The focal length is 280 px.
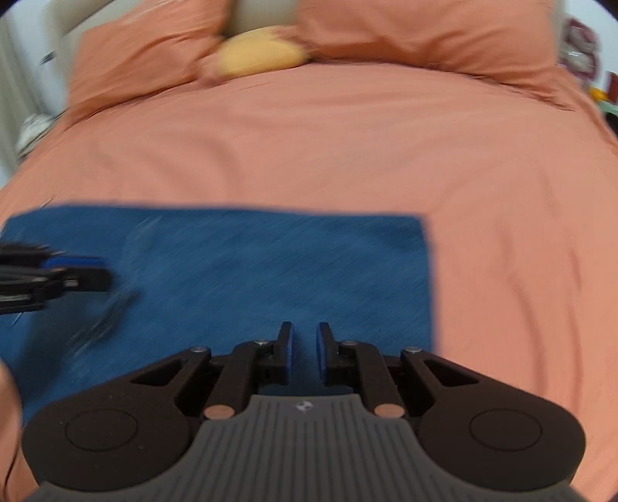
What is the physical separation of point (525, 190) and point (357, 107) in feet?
0.83

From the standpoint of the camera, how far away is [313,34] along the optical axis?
457 mm

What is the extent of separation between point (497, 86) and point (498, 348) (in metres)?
0.53

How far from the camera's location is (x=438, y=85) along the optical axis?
1.289ft

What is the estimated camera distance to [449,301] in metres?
0.20

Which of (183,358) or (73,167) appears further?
(73,167)

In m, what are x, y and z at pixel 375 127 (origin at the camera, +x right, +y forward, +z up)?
(0.088, 0.331, 0.175)

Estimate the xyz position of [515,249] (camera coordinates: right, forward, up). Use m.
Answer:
(0.193, 0.213, 0.013)

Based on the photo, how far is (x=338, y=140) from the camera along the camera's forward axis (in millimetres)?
322

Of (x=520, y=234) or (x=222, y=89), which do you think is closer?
(x=520, y=234)

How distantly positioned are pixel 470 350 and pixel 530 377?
59 mm

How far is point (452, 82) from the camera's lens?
15.74 inches

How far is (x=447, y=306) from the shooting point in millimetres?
197

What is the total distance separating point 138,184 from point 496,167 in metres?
0.47

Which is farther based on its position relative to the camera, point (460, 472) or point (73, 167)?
point (73, 167)

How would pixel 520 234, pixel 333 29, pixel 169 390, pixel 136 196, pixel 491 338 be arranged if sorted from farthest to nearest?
1. pixel 333 29
2. pixel 136 196
3. pixel 520 234
4. pixel 491 338
5. pixel 169 390

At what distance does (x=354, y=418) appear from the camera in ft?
0.18

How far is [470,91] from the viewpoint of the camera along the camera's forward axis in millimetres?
381

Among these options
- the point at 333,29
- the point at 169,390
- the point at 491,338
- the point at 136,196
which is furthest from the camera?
the point at 333,29

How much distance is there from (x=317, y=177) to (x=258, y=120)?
164mm

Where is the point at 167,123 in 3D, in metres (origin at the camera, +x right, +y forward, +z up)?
(-0.258, 0.437, 0.258)

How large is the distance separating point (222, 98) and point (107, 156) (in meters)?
0.25

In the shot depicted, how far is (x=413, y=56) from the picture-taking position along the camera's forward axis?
0.42m
